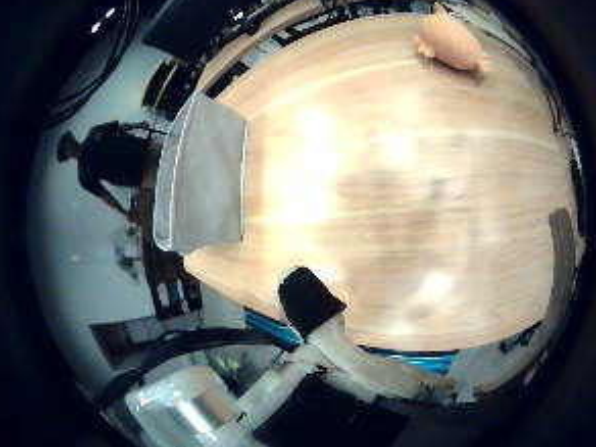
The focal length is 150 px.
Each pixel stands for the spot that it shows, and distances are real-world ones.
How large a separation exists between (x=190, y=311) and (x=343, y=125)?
3.053 meters

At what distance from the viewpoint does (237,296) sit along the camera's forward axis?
363 mm

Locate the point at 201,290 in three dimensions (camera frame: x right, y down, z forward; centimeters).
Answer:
(-162.4, 114.1, 220.5)

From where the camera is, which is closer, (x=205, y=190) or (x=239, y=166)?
(x=205, y=190)

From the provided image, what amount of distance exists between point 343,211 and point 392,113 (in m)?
0.173

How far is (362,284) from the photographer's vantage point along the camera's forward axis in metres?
0.205

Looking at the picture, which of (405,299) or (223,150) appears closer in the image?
(405,299)

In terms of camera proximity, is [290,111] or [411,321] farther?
[290,111]

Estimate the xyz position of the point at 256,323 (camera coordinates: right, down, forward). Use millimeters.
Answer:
(-130, 308, 416)

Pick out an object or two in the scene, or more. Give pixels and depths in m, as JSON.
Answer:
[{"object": "grey rectangular container", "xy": [203, 174], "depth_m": 0.259}]

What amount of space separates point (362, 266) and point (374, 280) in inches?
1.07

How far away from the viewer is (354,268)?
0.696ft

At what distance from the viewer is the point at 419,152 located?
15.7cm

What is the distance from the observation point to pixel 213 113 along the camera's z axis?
0.263 metres

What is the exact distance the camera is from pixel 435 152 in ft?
0.471

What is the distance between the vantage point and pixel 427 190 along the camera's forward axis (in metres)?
0.155

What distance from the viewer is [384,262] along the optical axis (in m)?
0.188

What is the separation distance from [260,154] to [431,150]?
320 millimetres
